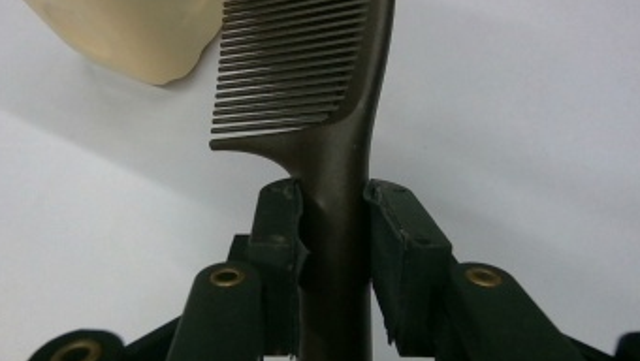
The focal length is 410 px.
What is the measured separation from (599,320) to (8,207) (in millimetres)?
285

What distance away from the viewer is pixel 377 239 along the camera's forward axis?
0.293 ft

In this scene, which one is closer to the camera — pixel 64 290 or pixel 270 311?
pixel 270 311

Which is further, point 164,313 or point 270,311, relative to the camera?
point 164,313

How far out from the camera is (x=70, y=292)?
18.7 centimetres

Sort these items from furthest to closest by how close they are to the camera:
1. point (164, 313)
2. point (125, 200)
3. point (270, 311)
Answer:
1. point (125, 200)
2. point (164, 313)
3. point (270, 311)

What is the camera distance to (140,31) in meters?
0.178

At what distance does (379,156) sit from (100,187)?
0.472 feet

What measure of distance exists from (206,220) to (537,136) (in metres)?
0.166

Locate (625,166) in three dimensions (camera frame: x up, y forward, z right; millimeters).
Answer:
(6, 197, 142)

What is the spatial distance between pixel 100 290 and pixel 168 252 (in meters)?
0.036

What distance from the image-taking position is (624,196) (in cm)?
19.2

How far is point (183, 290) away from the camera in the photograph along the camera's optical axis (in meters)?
0.185

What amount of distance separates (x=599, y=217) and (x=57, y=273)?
255 mm

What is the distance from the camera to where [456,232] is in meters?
0.189

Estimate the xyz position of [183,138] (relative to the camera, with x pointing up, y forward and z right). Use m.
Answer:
(0.023, 0.214, -0.073)

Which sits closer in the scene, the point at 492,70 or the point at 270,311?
the point at 270,311

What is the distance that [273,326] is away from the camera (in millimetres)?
76

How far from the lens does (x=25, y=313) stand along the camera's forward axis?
18.4cm

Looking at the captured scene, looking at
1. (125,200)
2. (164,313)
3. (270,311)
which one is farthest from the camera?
(125,200)

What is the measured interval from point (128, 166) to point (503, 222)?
7.36 inches

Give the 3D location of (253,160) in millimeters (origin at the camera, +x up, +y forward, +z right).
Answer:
(10, 207, -34)

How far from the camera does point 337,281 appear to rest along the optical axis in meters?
0.090
